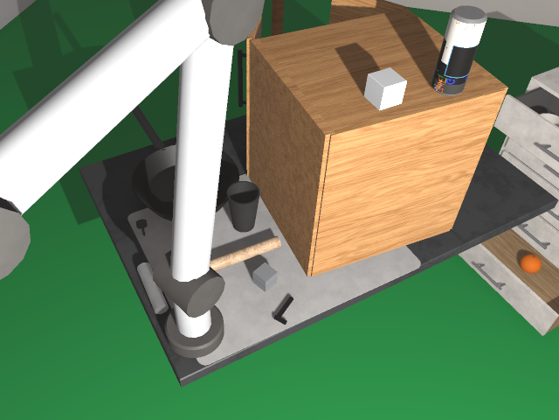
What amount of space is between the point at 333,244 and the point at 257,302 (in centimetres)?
18.2

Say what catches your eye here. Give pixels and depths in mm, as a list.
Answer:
- hammer (215, 262): 1086 mm
- can (458, 49): 868 mm
- cup (243, 211): 1119 mm
- block (384, 88): 867 mm

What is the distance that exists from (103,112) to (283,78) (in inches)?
19.83

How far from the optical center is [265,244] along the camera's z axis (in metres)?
1.12

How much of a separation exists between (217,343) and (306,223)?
270 millimetres

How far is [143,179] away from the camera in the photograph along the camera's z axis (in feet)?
4.10

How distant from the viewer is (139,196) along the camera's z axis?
118.8cm

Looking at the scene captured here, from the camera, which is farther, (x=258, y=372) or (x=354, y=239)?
(x=258, y=372)

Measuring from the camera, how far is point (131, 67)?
512mm

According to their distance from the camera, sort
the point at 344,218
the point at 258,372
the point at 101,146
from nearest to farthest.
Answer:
the point at 344,218 < the point at 258,372 < the point at 101,146

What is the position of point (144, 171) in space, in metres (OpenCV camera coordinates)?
(-0.311, -0.088, 1.257)

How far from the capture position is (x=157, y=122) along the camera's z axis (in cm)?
283.1

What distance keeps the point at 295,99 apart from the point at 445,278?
151.1 centimetres

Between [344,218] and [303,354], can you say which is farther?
[303,354]

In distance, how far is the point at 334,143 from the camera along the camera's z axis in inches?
33.99

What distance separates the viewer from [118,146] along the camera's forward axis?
268.9 centimetres

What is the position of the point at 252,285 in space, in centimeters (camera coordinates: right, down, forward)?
(-5.2, 14.9, 108.3)

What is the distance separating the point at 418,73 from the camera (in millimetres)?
976
